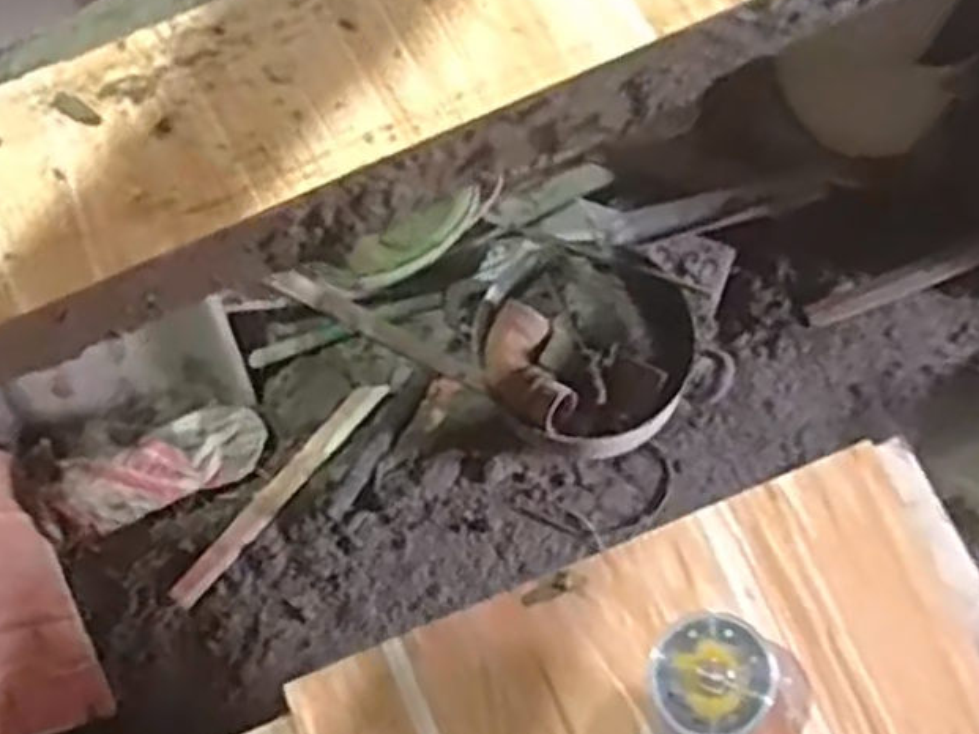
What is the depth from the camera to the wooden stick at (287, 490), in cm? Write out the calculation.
Edges: (377, 385), (174, 604)
True size across the line of sight ≈ 40.0 cm
Size in the image = √((377 − 174)² + (604 − 385)²) = 299 px
Focal length ≈ 1040 px
Distance from the camera = focal length × true size / size in the image = 1040 × 40.0 / 299 = 139.1 cm
